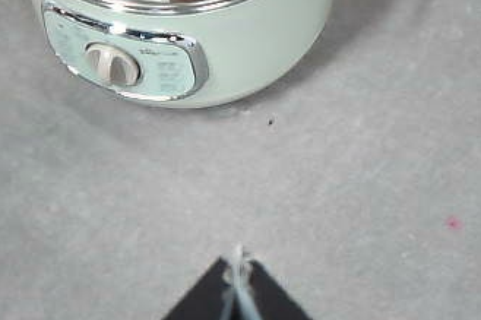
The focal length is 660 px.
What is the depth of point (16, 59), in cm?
55.7
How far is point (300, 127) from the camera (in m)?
0.53
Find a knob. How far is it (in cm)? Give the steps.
Pixel: (116, 67)
Edge pixels: (85, 52), (138, 79)
Apparent span = √((138 - 85)² + (79 - 52)²) = 59 px
Real span ≈ 4.0 cm
Distance = focal length · real span / apparent span = 660 · 4.0 / 59 = 44.7 cm
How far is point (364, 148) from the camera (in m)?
0.52
